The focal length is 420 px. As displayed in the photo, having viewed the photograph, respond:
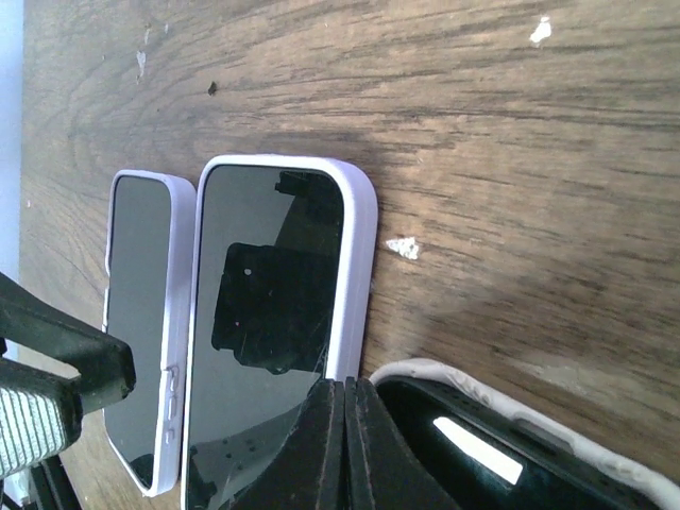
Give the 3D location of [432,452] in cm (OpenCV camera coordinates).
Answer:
(2.0, 4.0, 8.5)

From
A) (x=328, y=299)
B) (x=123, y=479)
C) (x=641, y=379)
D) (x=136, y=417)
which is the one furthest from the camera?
(x=123, y=479)

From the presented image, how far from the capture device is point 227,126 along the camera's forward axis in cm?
16.1

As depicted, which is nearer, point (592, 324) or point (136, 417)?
point (592, 324)

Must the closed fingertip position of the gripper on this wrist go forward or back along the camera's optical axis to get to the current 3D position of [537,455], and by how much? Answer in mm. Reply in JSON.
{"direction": "back", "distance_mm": 24}

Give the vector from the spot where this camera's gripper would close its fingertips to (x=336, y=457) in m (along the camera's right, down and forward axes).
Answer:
(-0.002, -0.004, -0.033)

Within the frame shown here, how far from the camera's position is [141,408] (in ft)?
0.649

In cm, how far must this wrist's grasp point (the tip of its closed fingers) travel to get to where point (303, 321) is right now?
2.7

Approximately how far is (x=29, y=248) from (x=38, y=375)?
1.469ft

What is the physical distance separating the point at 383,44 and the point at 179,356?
148mm

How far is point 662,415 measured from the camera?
68 mm

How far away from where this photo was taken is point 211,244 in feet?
0.478

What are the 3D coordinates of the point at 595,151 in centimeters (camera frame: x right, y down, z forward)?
(4.7, -1.9, 7.4)

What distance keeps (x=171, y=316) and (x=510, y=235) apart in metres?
0.143

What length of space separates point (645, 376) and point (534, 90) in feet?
0.184

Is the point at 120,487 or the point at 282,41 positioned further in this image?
the point at 120,487

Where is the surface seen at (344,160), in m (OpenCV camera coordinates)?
(0.002, -0.027, 0.118)

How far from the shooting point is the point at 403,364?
9.8 centimetres

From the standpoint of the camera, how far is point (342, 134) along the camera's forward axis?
11.8 cm

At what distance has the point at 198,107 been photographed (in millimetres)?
177

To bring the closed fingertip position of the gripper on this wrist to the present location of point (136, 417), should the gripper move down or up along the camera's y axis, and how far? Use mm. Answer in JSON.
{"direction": "down", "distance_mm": 45}

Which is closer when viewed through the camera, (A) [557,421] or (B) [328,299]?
(A) [557,421]

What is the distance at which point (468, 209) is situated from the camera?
92mm

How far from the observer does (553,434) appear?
3.09 inches

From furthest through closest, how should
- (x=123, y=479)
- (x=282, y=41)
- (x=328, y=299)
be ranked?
(x=123, y=479)
(x=282, y=41)
(x=328, y=299)

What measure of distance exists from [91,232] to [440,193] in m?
0.274
